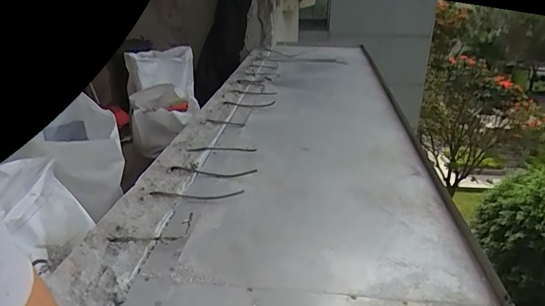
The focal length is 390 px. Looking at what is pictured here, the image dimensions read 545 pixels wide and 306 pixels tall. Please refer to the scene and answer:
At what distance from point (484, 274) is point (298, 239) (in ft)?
1.074

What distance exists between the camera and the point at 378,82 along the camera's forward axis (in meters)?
1.638

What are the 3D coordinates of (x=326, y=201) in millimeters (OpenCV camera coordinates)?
(114, 103, 824)

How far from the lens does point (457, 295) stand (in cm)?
62.2

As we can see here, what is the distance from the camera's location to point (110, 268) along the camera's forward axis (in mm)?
645

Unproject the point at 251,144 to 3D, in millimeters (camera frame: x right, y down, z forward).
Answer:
(-61, -25, 1109)

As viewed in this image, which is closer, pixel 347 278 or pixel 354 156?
pixel 347 278

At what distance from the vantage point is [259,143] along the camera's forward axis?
1.134 m

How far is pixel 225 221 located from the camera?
78.4 centimetres

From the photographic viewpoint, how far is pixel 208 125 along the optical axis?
47.52 inches

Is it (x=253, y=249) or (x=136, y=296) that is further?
(x=253, y=249)

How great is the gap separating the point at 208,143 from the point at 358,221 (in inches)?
20.17

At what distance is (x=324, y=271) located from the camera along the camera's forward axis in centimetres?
66.8

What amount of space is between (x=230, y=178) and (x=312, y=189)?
0.204 m

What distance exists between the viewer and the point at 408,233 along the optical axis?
0.764 meters

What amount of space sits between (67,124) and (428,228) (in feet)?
3.193

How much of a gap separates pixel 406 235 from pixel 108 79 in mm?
2246

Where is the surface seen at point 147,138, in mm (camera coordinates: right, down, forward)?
(-441, -53, 1365)

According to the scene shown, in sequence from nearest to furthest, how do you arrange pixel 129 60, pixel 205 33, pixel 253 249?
pixel 253 249 → pixel 129 60 → pixel 205 33

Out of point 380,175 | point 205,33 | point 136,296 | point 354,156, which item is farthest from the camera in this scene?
point 205,33

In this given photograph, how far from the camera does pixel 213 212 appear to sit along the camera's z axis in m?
0.813

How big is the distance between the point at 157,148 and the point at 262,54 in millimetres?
981

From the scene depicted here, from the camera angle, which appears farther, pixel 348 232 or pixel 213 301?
pixel 348 232
